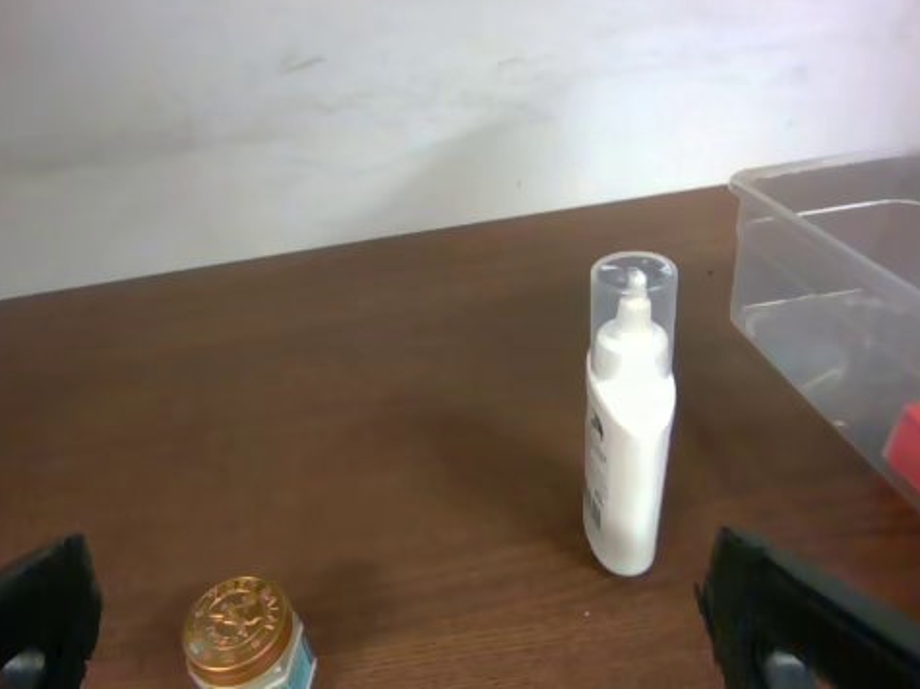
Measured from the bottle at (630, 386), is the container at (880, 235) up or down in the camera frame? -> up
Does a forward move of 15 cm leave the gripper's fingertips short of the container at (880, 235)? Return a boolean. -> true
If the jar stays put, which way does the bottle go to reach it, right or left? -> left
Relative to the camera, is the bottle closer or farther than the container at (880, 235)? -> closer
